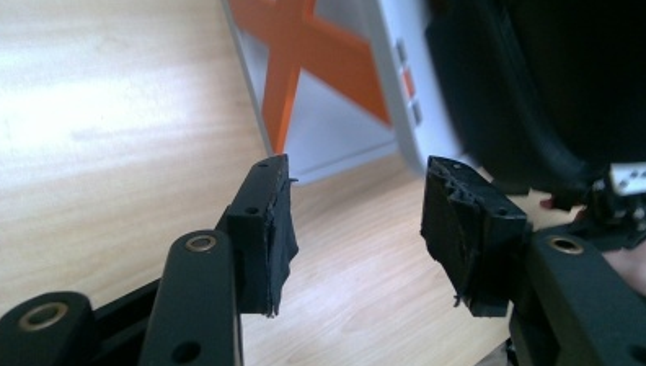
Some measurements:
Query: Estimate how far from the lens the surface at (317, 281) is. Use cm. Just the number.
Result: 32.2
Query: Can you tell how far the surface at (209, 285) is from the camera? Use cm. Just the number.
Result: 6.2
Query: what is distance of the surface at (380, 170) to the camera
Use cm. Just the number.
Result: 35.7
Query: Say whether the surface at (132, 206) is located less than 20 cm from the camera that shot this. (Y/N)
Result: N
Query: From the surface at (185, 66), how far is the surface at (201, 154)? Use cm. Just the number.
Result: 6.8
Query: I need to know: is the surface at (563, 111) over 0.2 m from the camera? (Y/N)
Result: N
